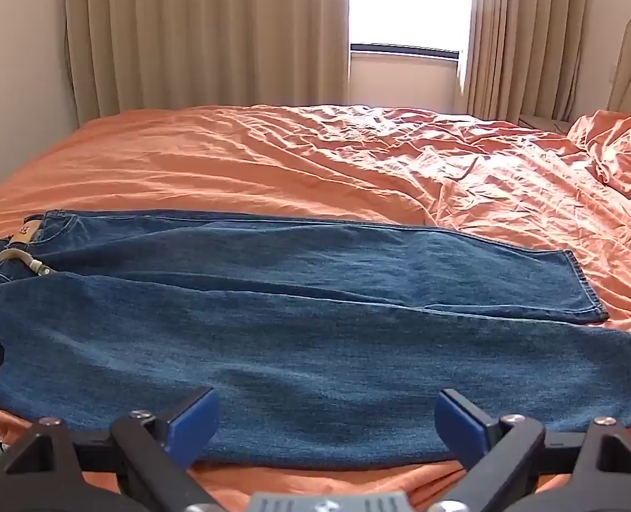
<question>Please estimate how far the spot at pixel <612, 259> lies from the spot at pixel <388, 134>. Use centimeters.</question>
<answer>about 64.8 centimeters</answer>
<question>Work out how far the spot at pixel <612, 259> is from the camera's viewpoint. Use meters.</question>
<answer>about 0.573 meters</answer>
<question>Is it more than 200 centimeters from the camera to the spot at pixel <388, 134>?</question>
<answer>no</answer>
